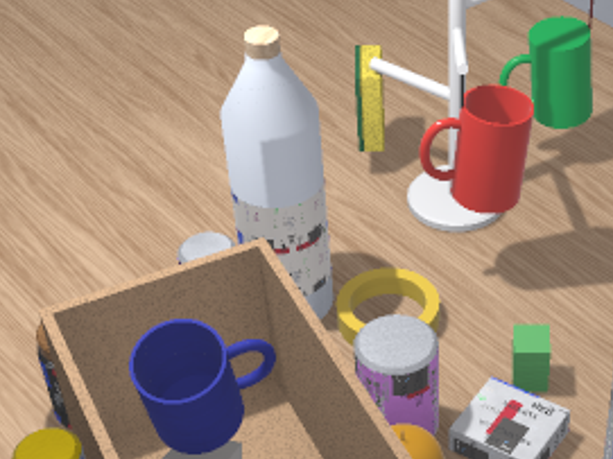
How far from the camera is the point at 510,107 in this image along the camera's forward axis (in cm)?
128.8

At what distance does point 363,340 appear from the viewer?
3.826ft

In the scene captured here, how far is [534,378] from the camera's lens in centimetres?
124.0

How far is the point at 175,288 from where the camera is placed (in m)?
1.170

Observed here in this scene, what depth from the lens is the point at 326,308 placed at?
4.437 ft

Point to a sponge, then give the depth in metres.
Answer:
(369, 100), 1.451 metres

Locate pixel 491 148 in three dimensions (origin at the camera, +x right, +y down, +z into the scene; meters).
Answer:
(0.172, -0.076, 1.244)

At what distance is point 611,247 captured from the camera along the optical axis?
140.3 centimetres

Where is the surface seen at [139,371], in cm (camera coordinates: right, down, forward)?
(-13.1, 11.3, 107.7)

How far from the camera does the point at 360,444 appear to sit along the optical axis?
1068 millimetres

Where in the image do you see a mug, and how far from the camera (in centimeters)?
[485, 148], 124.6 centimeters

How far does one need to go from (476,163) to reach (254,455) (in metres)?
0.340

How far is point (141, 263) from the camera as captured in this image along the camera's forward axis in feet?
4.709
